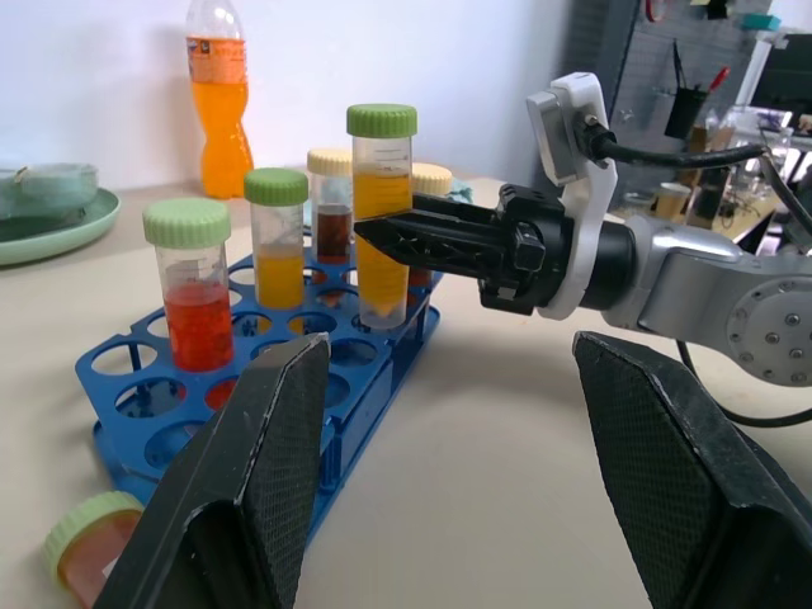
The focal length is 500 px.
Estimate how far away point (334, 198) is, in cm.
33.2
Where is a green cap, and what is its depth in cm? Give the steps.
Position in the image: (277, 188)
Opposite edges: (245, 187), (307, 187)
Size in pixels = 307 - 245 = 62 px
Real size ≈ 3.2 cm
Depth = focal length · real size / size in pixels = 500 · 3.2 / 62 = 25.8 cm
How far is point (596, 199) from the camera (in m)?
0.23
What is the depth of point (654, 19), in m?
1.03
